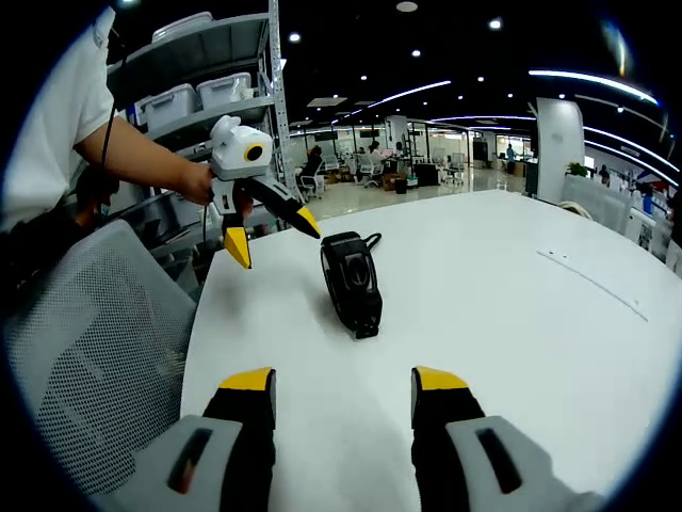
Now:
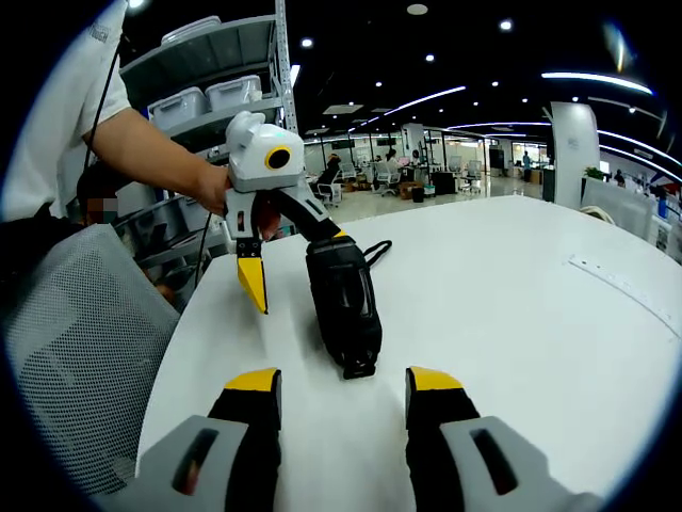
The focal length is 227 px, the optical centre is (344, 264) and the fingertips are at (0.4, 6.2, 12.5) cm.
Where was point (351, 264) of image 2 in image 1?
[359, 253]
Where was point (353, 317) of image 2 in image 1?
[361, 292]
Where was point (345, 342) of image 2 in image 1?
[355, 311]
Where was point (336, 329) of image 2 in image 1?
[348, 301]
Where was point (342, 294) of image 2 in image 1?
[355, 274]
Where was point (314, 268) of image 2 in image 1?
[331, 257]
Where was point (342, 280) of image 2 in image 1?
[352, 265]
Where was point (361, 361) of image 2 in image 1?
[369, 324]
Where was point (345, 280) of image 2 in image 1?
[354, 265]
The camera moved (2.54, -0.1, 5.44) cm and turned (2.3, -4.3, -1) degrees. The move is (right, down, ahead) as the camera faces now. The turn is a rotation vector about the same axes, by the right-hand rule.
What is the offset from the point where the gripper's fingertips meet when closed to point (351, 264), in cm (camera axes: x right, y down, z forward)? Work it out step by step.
Match in image 1: (359, 253)
Lens distortion: small
With the camera's turn undone = (359, 253) rotated by (-2.3, 4.3, 1) degrees = (376, 262)
Shift in x = 376 − 351 = 25 px
Pixels from centre = 376 − 344 = 32 px
Depth = (focal length × move right − pixels from centre × move ahead) ÷ shift = (227 × 2.54 − 32 × 5.44) ÷ 25 = (576.58 − 174.08) ÷ 25 = 402.5 ÷ 25 = 16.1 cm
Right of the camera = (x − centre x) × depth ÷ focal length = (351 − 344) × 16.1 ÷ 227 = 0.5 cm
Down from the camera = (y − centre y) × depth ÷ focal length = (264 − 264) × 16.1 ÷ 227 = 0.0 cm
From the fingertips = (right, down, depth) − fingertips = (0.5, 0.0, 16.1) − (0.4, 6.2, 12.5) = (0.1, -6.2, 3.6) cm
Is that point where the fingertips would close? no
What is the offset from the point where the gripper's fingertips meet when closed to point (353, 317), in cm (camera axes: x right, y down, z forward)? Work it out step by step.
Match in image 1: (361, 292)
Lens distortion: small
With the camera's turn undone = (361, 292) rotated by (-2.3, 4.3, 1) degrees = (378, 302)
Shift in x = 378 − 353 = 25 px
Pixels from centre = 378 − 344 = 34 px
Depth = (focal length × move right − pixels from centre × move ahead) ÷ shift = (227 × 2.54 − 34 × 5.44) ÷ 25 = (576.58 − 184.96) ÷ 25 = 391.62 ÷ 25 = 15.7 cm
Right of the camera = (x − centre x) × depth ÷ focal length = (353 − 344) × 15.7 ÷ 227 = 0.6 cm
Down from the camera = (y − centre y) × depth ÷ focal length = (317 − 264) × 15.7 ÷ 227 = 3.7 cm
From the fingertips = (right, down, depth) − fingertips = (0.6, 3.7, 15.7) − (0.4, 6.2, 12.5) = (0.2, -2.5, 3.2) cm
Is that point where the fingertips would close? no
